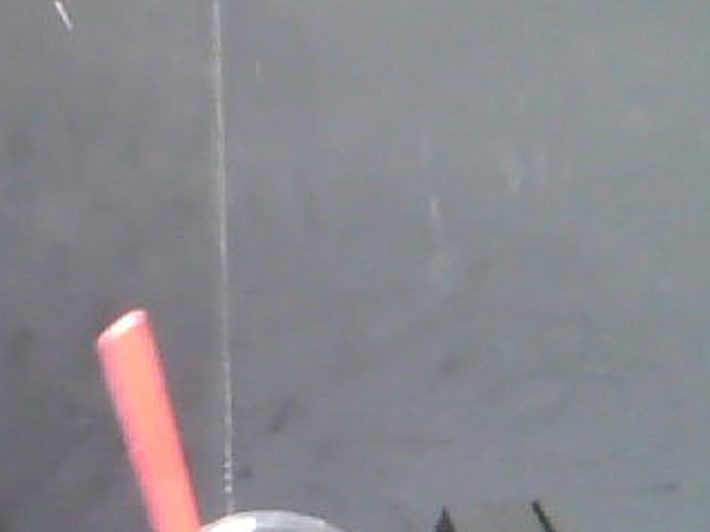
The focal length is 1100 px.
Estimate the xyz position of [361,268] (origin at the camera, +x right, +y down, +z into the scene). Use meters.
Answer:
(0.002, 0.001, 0.331)

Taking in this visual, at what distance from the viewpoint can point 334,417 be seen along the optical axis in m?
0.30

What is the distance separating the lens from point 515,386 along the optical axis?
329mm

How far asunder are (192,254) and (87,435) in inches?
2.49

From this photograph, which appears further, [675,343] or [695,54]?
[695,54]

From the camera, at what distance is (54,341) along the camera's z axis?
286mm

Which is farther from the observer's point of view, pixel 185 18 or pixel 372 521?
pixel 185 18

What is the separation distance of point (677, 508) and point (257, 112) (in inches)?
6.64

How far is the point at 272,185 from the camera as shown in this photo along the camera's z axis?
1.095 feet

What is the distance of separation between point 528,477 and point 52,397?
13.4 cm

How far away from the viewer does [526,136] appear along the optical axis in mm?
377

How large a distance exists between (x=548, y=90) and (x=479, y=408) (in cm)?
12.6

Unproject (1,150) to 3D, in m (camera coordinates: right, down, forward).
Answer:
(-0.101, -0.034, 0.307)

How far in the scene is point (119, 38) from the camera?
1.116 ft

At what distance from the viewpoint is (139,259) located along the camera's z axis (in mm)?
306

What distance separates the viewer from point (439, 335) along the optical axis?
328mm

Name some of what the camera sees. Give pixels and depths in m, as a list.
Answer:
- red spoon [161, 459]: 0.215 m

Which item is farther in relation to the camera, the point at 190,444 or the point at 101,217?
the point at 101,217
